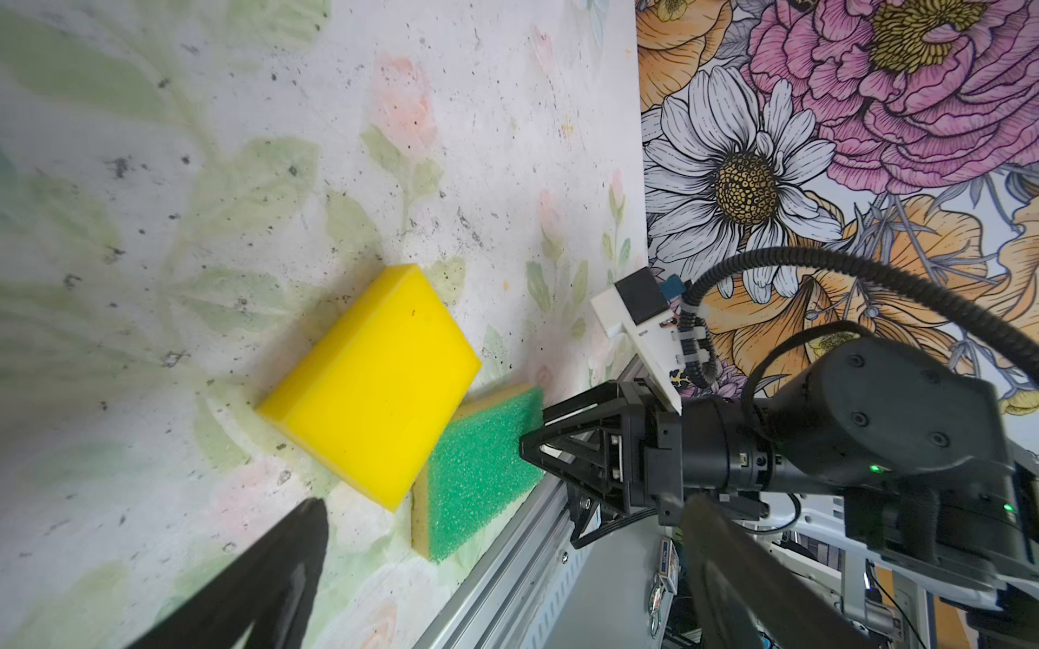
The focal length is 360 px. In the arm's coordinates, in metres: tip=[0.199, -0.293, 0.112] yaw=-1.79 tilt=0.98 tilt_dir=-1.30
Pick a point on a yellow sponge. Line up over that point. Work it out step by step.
Yellow sponge: at (366, 420)
Going straight down, the gripper lands at: (341, 441)
Gap right in the picture ≈ 0.011 m
Gap up in the picture ≈ 0.005 m
Picture right, in the arm's axes = (cos(yaw), sin(yaw)) = (cos(-1.79), sin(-1.79)) = (-0.217, -0.976)
Picture up, in the arm's axes = (-sin(yaw), cos(yaw)) = (0.976, -0.217)
Move = gap right × picture right + gap up × picture up = 0.011 × (-0.217, -0.976) + 0.005 × (0.976, -0.217) = (0.002, -0.012) m
New position = tip + move = (0.199, -0.293) + (0.002, -0.012) = (0.201, -0.305) m
Distance to move = √(0.002² + (-0.012)²) = 0.012 m
Lined up already (within 0.02 m)? 0.012 < 0.02, so yes
